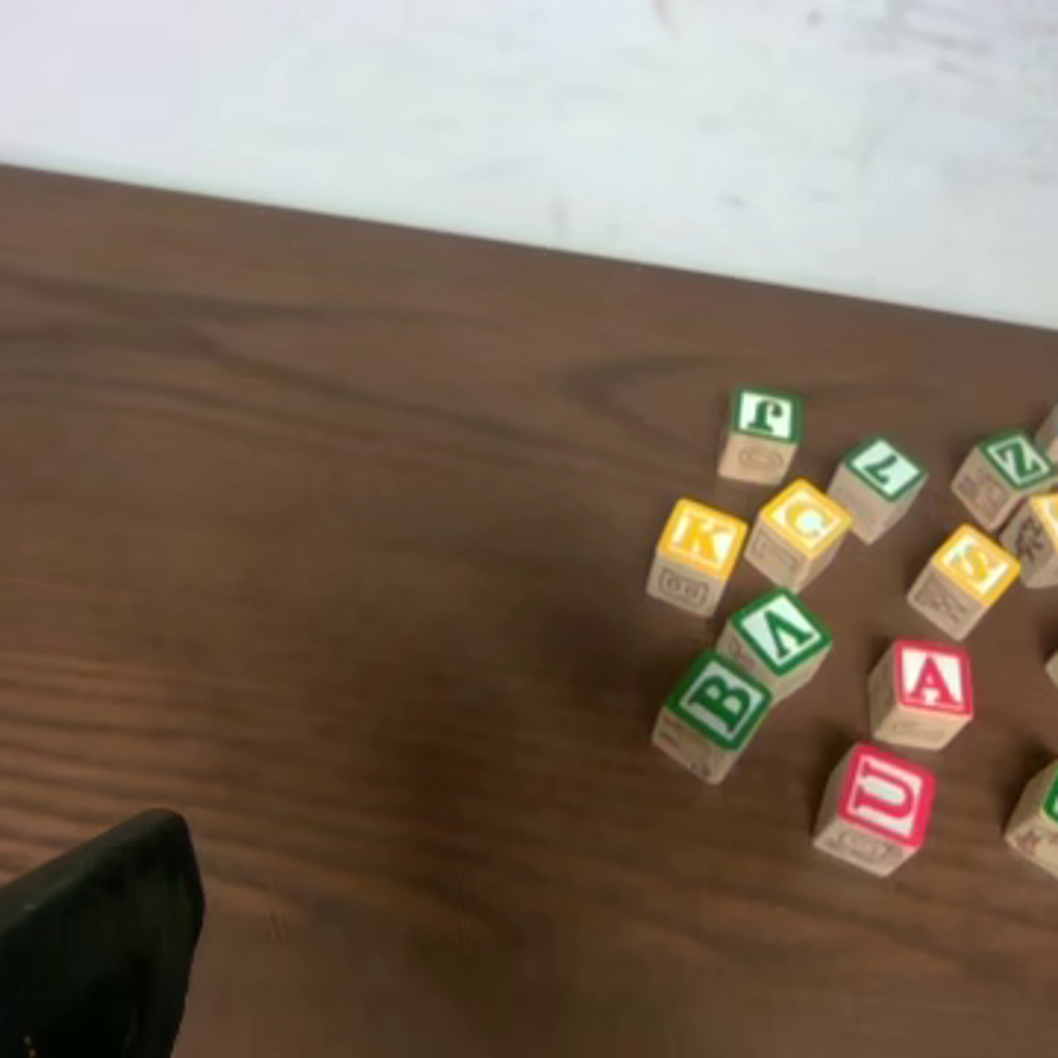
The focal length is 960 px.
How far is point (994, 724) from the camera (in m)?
0.384
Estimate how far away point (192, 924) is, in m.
0.096
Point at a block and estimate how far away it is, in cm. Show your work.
Position in the image: (883, 792)
Edges: (855, 862), (898, 759)
Size in pixels = sqrt((898 - 855)^2 + (862 - 759)^2) = 112 px
Physical size ≈ 3.9 cm
Distance from the camera = focal length * physical size / size in pixels = 960 * 3.9 / 112 = 33.4 cm
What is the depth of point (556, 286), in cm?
50.1
